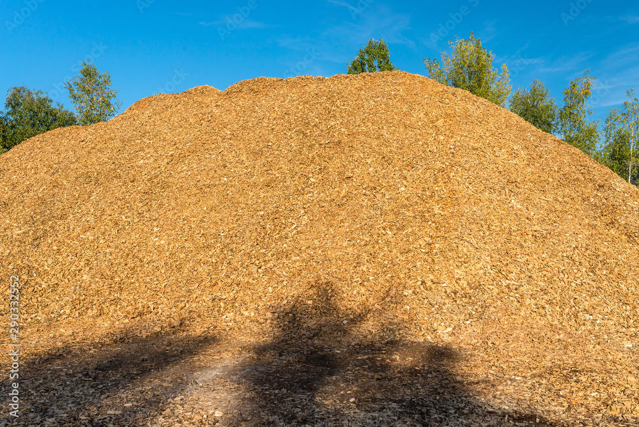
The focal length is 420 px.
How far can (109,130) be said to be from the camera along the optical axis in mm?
14570

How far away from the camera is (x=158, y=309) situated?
26.5ft

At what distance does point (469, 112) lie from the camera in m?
13.0

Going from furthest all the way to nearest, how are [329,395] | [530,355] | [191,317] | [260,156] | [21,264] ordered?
[260,156] → [21,264] → [191,317] → [530,355] → [329,395]

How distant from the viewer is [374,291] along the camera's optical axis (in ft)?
26.1

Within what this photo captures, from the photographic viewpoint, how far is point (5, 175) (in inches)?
530

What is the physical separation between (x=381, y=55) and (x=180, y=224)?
28.6m

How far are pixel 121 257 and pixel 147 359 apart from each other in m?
3.73

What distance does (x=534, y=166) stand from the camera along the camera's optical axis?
1147 cm

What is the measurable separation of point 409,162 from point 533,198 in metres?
3.13

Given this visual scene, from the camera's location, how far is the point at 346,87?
46.3 feet

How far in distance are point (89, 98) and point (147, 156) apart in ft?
75.2

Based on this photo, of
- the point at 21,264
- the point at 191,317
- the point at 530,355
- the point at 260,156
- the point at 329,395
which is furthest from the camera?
the point at 260,156

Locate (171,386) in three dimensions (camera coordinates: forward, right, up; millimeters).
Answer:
(5312, -1879, -2196)

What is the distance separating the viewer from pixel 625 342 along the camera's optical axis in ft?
22.3

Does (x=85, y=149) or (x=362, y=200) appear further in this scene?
(x=85, y=149)

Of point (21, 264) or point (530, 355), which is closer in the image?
point (530, 355)

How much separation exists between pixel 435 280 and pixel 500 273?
4.35 feet

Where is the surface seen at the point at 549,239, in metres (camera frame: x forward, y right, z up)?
(9.11, 5.02, -0.56)

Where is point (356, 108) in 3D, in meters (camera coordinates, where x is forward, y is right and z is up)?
(13.00, 1.14, 3.27)

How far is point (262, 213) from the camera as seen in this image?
10070 millimetres

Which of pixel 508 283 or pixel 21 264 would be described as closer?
pixel 508 283

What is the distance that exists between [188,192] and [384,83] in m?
7.49
